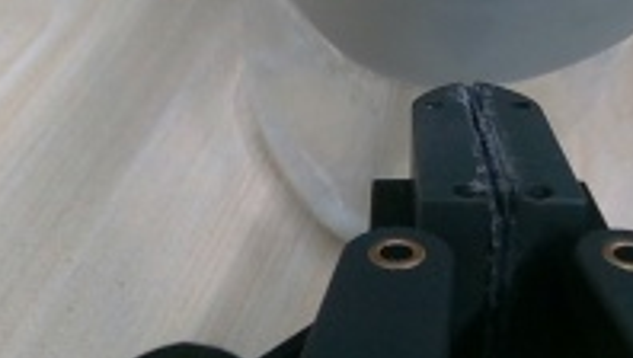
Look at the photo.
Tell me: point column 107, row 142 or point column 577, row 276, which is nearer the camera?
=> Pretty sure it's point column 577, row 276.
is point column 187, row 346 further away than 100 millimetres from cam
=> no
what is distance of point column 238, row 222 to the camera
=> It's 168 millimetres away.
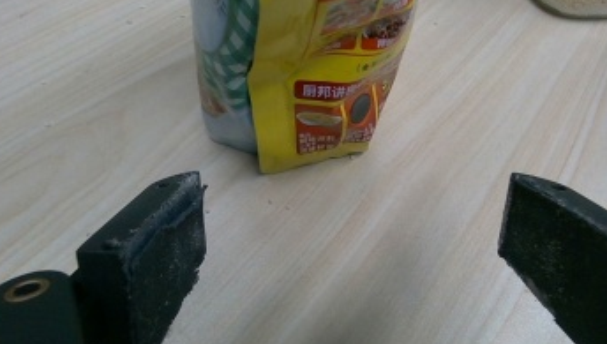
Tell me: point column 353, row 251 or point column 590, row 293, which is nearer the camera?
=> Pretty sure it's point column 590, row 293.
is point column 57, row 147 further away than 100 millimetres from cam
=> yes
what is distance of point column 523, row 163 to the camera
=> It's 165 millimetres away.
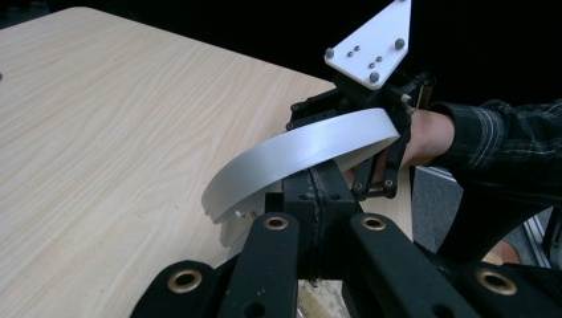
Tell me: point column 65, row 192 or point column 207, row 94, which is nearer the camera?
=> Pretty sure it's point column 65, row 192.
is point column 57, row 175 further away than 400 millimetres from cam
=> no
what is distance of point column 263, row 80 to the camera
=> It's 442 millimetres away.
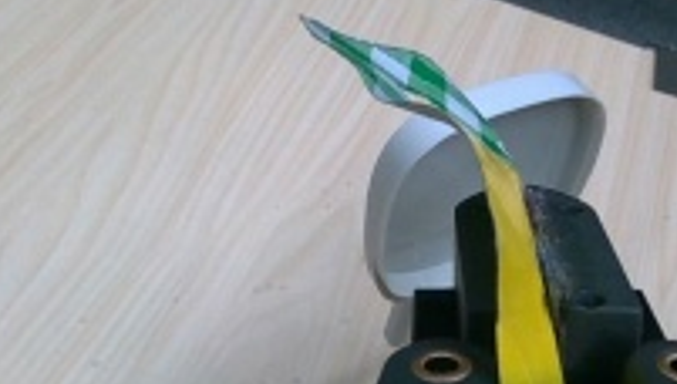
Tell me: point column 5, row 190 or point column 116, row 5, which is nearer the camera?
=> Pretty sure it's point column 5, row 190.
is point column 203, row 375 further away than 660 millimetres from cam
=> no
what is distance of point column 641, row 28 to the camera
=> It's 1479 millimetres away.
